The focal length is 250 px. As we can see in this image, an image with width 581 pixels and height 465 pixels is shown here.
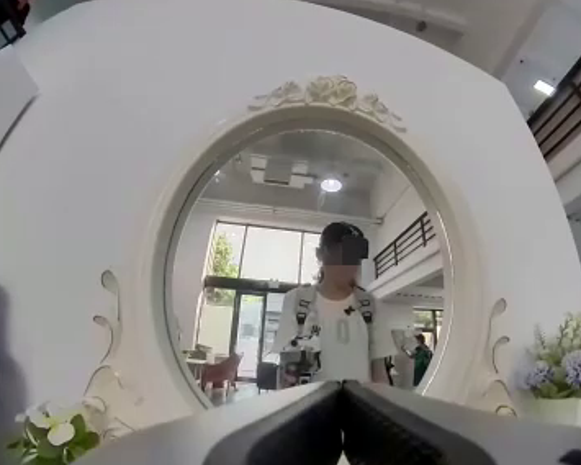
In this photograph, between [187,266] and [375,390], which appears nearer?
[375,390]

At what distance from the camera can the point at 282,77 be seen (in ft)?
1.78

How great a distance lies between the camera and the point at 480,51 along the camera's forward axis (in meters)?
2.62

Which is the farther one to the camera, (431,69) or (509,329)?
(431,69)

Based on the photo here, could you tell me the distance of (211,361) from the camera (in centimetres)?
32.3

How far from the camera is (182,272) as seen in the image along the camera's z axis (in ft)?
1.22

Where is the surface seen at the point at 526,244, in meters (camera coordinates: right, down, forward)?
(0.498, 0.013, 0.387)

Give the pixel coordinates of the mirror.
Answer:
(306,256)

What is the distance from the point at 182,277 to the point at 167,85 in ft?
1.51

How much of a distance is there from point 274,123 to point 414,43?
722mm

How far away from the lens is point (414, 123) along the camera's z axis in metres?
0.51

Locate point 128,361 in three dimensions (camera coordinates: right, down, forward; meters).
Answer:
(-0.212, 0.155, 0.272)

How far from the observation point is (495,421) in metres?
0.05

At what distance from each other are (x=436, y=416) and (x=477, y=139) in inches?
26.84

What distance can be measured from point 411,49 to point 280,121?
0.63 meters

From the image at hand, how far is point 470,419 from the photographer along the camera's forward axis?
53mm

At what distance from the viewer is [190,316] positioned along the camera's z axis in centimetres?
34.7

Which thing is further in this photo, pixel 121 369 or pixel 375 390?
pixel 121 369
